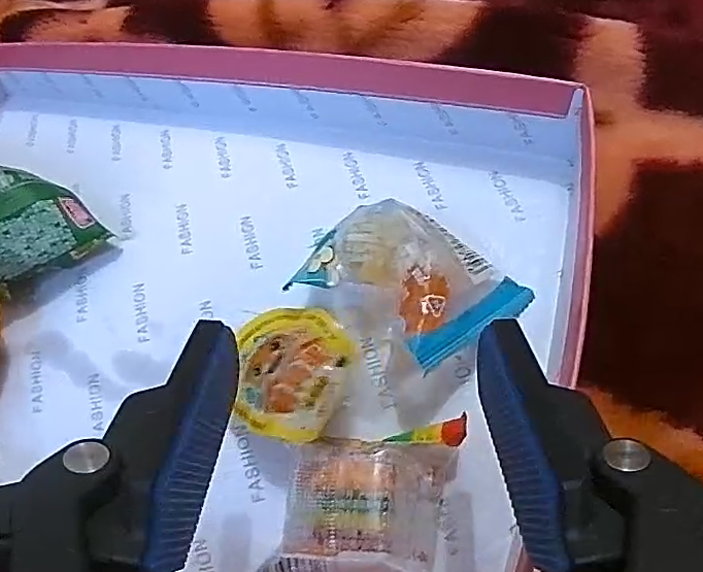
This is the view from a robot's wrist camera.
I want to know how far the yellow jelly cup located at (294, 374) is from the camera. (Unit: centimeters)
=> Approx. 16.1cm.
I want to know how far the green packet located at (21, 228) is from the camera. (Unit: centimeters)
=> Approx. 19.4cm.
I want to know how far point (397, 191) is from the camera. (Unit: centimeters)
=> Approx. 21.4cm.
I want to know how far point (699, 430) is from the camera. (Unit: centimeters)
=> Approx. 15.3cm.
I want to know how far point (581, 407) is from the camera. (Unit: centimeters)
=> Approx. 9.2cm.
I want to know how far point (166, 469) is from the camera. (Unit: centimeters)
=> Approx. 8.2cm.
